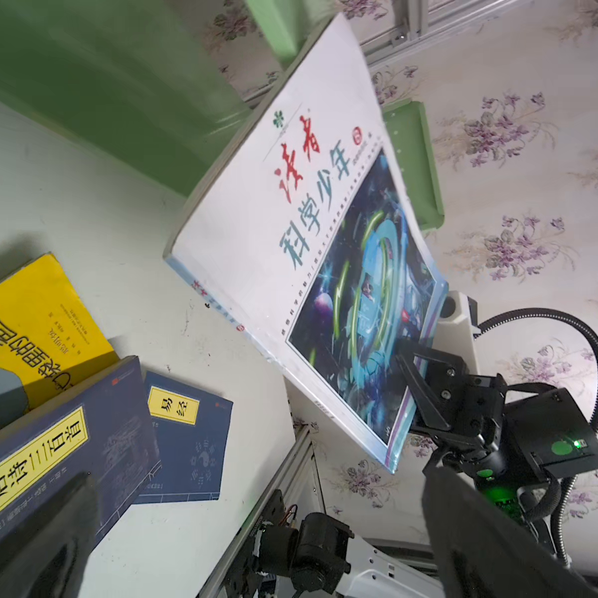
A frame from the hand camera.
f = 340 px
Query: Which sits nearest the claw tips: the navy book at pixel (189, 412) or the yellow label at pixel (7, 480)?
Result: the yellow label
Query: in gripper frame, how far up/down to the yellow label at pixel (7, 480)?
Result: down: 123 mm
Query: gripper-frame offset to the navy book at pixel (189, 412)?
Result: left: 101 mm, down: 246 mm, forward: 272 mm
